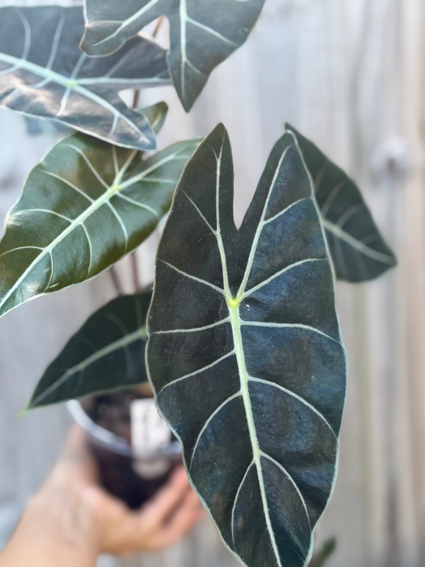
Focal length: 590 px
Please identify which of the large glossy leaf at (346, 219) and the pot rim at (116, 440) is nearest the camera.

The large glossy leaf

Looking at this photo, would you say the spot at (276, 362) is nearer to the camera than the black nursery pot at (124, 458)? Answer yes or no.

Yes

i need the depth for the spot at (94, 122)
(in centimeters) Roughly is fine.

Approximately 35 centimeters

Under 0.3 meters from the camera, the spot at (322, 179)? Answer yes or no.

No

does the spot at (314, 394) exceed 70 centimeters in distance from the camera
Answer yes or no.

No

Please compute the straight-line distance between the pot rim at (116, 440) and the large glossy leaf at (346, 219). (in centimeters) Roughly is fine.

Approximately 26 centimeters

